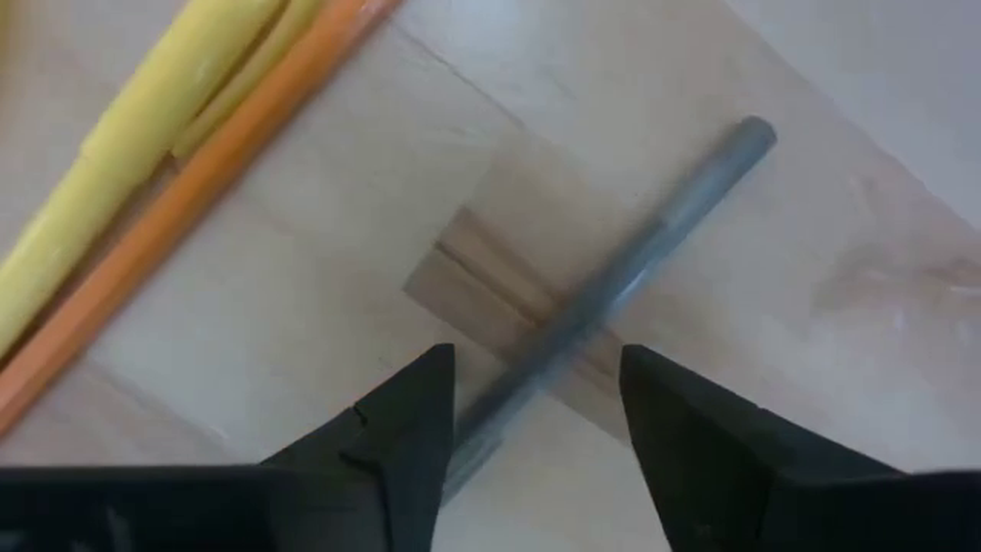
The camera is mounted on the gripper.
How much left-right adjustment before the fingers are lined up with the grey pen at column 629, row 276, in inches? right by 0.8 inches
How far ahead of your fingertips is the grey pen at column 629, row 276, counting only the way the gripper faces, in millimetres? 7 millimetres
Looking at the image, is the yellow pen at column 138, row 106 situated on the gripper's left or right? left
